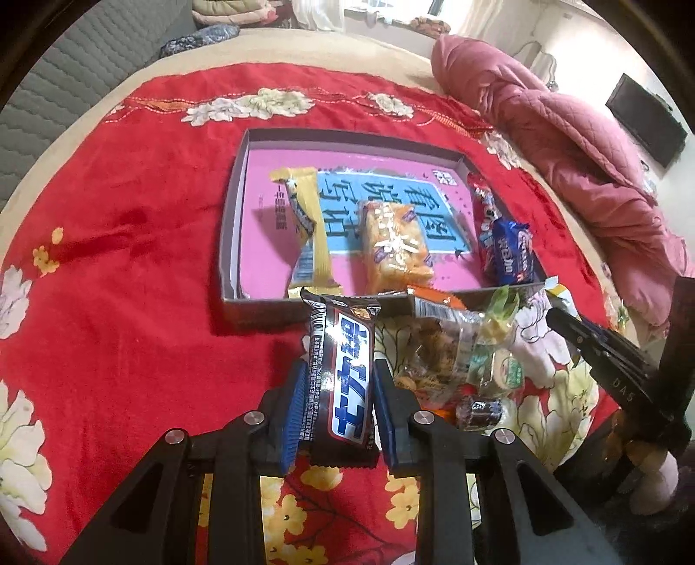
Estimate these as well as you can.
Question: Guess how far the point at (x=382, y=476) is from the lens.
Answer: I'd estimate 13.5 centimetres.

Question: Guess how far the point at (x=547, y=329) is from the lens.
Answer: I'd estimate 23.1 centimetres.

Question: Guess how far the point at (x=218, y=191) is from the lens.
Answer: I'd estimate 22.5 centimetres.

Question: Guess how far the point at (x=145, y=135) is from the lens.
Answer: I'd estimate 24.8 centimetres.

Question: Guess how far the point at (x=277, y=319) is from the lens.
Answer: I'd estimate 17.0 centimetres.

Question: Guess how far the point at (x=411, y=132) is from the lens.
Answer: I'd estimate 37.3 centimetres.

